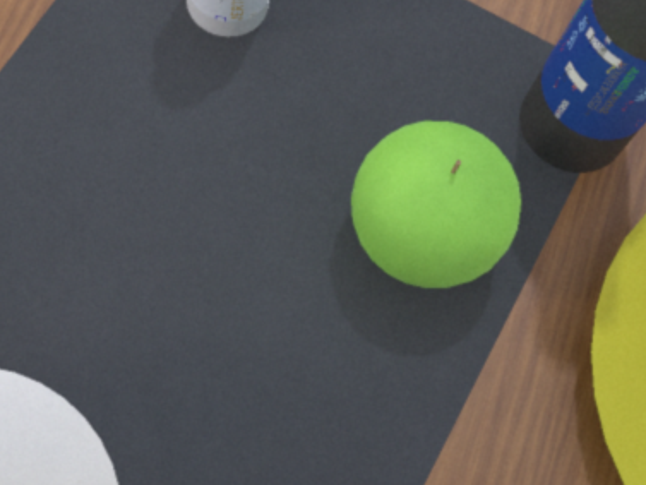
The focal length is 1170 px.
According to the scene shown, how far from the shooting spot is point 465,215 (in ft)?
1.77

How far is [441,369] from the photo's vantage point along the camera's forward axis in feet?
1.92

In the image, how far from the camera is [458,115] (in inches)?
25.21

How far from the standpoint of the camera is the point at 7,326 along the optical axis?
563mm

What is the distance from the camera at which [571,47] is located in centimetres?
56.5

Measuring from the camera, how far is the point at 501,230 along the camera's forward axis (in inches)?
21.65

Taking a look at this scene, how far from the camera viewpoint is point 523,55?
2.166 feet

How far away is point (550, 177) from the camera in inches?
24.95

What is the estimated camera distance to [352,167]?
0.62 meters
